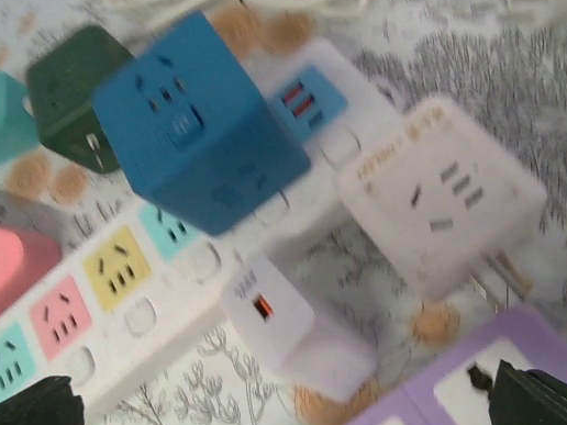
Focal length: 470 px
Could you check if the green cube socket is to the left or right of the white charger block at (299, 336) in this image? left
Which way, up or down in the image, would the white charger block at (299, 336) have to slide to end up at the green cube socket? up
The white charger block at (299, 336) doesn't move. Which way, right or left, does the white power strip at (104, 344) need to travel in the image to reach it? right
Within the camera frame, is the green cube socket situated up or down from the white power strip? up
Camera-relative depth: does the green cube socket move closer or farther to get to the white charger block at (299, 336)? closer
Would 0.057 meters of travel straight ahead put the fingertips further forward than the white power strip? no
